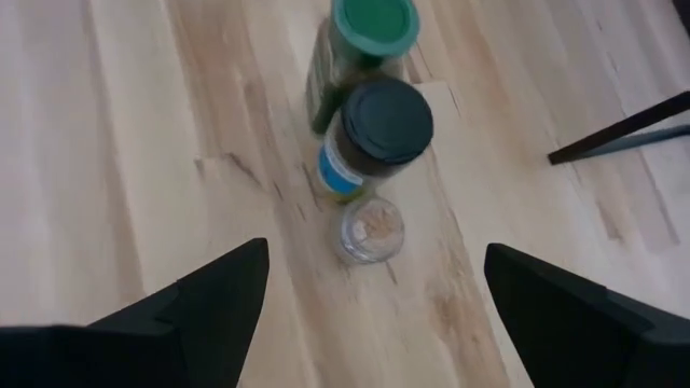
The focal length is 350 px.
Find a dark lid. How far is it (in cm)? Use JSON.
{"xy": [386, 112], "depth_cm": 15.9}
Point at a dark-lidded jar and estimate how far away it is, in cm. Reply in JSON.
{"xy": [380, 134], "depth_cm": 15.6}
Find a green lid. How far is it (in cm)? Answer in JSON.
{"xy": [377, 23], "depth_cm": 16.7}
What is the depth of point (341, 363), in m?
0.231
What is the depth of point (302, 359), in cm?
22.6
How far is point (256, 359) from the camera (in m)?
0.220
